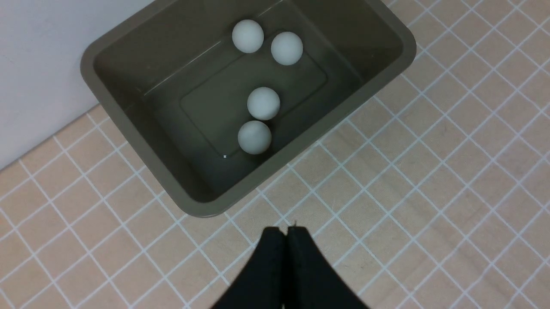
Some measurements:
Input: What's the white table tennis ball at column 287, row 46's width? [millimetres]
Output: 38 mm
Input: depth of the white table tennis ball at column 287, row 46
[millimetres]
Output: 455 mm
